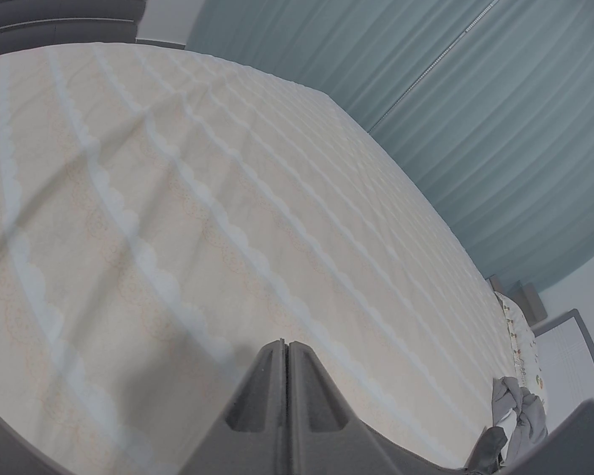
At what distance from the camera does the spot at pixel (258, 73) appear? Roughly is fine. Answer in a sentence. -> It's about 0.56 m away.
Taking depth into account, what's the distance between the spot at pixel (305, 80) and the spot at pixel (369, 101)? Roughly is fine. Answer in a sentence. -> I get 0.44 m.
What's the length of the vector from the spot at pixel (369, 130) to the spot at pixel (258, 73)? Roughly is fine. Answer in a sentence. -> That's roughly 0.88 m.
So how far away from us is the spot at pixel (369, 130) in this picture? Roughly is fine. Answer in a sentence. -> The spot at pixel (369, 130) sits about 1.22 m away.
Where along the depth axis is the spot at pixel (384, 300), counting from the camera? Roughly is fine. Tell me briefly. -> 0.28 m.
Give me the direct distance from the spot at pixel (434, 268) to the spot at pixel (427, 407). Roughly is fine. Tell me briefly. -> approx 0.34 m
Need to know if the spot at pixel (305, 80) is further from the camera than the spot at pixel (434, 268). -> yes
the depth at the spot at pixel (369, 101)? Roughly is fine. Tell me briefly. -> About 1.13 m.
